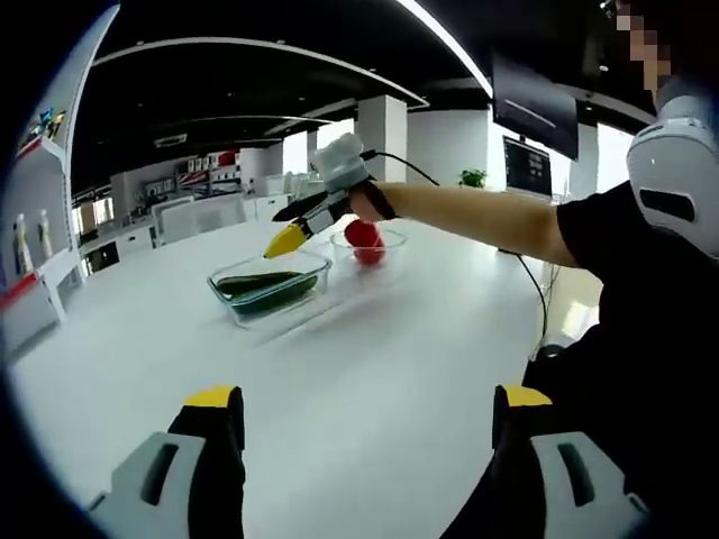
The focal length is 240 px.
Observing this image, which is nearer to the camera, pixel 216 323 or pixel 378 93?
pixel 216 323

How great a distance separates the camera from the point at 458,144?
3.955m

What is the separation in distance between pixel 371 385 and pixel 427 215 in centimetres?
23.5

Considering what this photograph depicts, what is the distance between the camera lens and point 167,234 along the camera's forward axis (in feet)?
2.600

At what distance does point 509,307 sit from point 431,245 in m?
0.346

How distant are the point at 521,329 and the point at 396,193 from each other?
0.280 metres

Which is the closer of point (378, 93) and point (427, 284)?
point (427, 284)

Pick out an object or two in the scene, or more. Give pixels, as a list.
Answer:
- clear bowl (387, 241)
- cucumbers (263, 283)

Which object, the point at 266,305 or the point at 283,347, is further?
the point at 266,305

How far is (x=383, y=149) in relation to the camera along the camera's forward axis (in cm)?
381.0

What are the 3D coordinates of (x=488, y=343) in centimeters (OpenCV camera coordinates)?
(16.1, 9.3, 28.0)

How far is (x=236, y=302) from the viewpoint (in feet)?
0.904

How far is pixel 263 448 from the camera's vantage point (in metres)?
0.149

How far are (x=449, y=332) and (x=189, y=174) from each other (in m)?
8.362

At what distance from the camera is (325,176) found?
30.7 cm

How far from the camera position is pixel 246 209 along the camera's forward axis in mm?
2148

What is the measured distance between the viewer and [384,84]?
316.7 centimetres

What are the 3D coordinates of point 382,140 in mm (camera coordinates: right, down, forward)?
(262, -2359, 3760)
